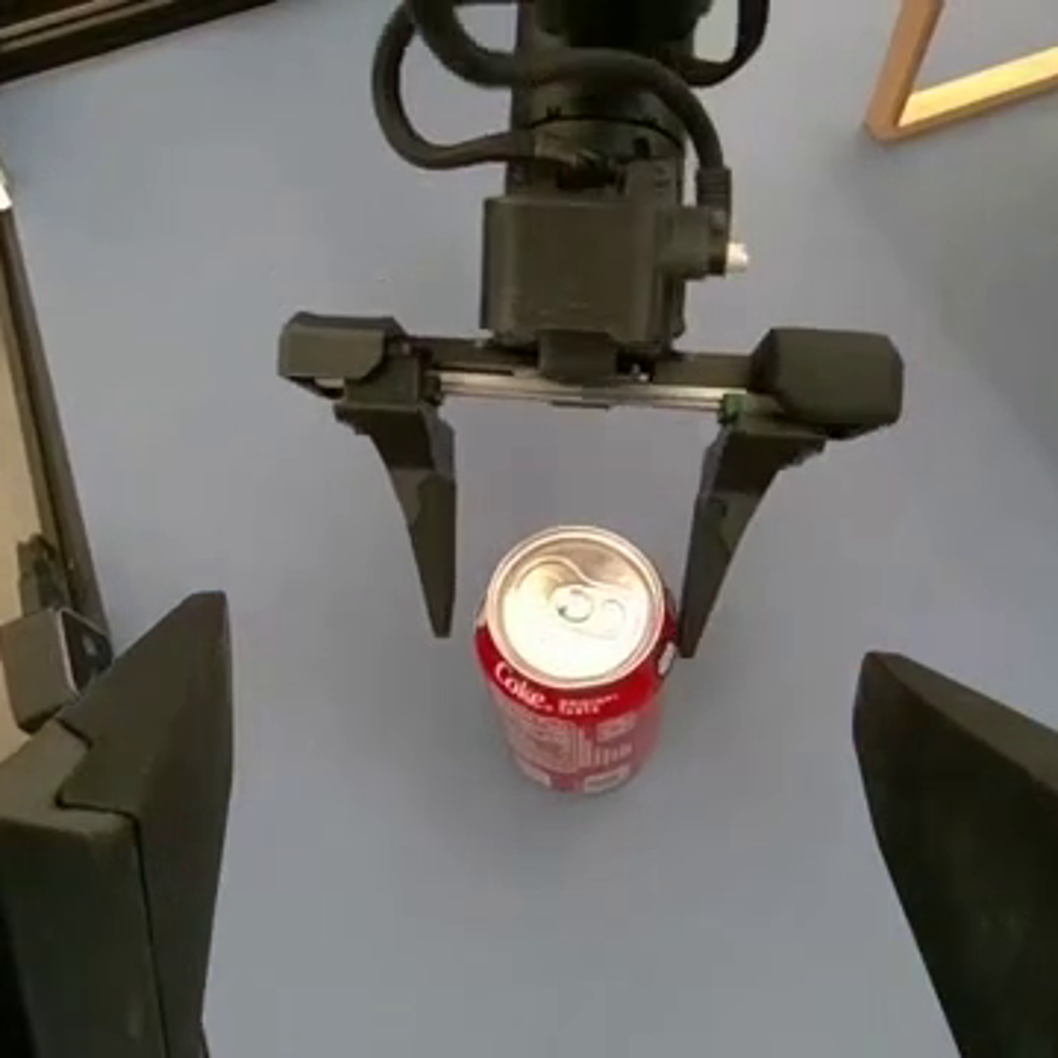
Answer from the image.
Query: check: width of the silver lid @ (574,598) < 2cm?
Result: no
